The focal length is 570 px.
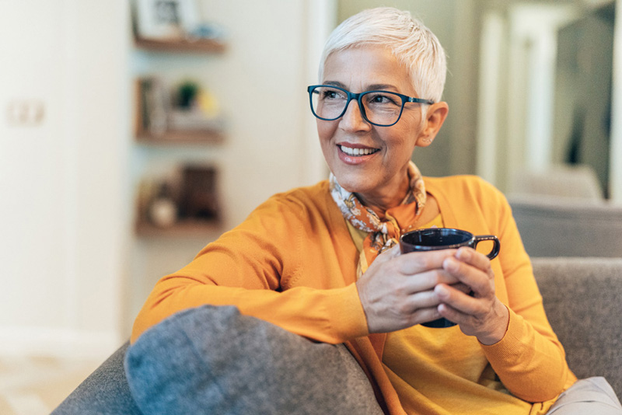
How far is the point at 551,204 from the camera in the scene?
85.6 inches

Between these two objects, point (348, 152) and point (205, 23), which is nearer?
point (348, 152)

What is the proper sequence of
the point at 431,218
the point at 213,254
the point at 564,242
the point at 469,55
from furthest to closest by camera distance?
the point at 469,55 > the point at 564,242 > the point at 431,218 > the point at 213,254

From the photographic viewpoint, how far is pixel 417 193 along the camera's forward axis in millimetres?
1207

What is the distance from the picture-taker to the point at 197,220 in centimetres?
325

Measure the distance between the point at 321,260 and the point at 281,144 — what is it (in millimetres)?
2276

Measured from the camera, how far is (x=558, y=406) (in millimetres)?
1075

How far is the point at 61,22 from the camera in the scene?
2.86 metres

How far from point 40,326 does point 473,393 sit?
2.60 m

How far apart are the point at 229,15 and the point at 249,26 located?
123 mm

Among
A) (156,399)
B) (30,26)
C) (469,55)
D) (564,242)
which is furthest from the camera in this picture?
(469,55)

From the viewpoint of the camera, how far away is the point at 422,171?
390 centimetres

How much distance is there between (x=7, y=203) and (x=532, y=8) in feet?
12.3

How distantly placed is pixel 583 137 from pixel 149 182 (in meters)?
3.23

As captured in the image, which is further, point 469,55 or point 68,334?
point 469,55

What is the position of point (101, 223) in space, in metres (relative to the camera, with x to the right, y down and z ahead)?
(-1.09, 0.08, 2.97)

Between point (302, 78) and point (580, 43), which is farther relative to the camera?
point (580, 43)

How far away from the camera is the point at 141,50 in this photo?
3.14m

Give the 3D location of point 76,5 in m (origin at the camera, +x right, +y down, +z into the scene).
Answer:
(-1.16, -1.00, 2.84)

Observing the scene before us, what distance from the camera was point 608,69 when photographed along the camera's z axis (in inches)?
167

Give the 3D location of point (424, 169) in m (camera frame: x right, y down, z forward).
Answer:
(0.78, -0.26, 3.90)

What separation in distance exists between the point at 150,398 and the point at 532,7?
4358mm

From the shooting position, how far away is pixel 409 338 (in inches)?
42.4
